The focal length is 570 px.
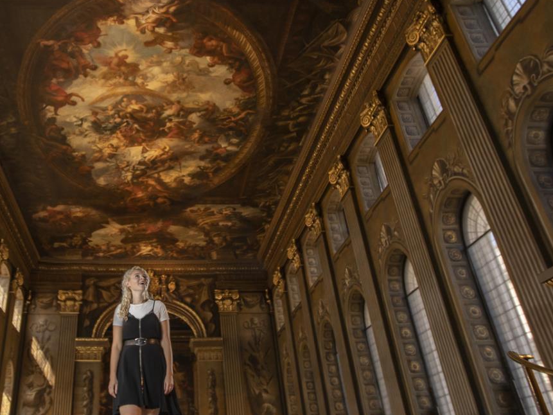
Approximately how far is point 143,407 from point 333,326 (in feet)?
41.7

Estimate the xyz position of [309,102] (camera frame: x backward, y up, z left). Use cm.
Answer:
(-1553, 279, -76)

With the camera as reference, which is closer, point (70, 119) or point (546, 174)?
point (546, 174)

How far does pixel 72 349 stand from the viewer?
21.0m

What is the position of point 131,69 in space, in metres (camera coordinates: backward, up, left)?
(-13.78, 3.45, 3.63)

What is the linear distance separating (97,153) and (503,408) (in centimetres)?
1186

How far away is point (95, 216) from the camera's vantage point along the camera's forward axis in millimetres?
19909

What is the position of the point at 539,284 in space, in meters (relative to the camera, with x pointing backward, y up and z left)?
(-8.25, -0.95, -3.22)

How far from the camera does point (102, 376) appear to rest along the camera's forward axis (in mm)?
20820

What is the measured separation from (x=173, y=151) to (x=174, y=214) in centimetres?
397

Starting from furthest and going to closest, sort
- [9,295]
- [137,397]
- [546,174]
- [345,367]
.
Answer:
[9,295], [345,367], [546,174], [137,397]

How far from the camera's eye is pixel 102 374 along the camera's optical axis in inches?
823

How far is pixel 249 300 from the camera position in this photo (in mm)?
23604

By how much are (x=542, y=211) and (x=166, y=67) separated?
8.90m

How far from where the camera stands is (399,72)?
40.7 feet

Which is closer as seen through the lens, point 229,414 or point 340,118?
point 340,118

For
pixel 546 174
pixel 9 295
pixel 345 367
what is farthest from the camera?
pixel 9 295

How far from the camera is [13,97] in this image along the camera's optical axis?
13.7 meters

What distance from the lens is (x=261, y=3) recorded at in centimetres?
1244

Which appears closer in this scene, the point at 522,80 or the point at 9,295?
the point at 522,80

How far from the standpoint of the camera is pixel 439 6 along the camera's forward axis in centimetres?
1081

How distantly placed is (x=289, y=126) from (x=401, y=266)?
5169 mm

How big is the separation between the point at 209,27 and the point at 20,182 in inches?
345
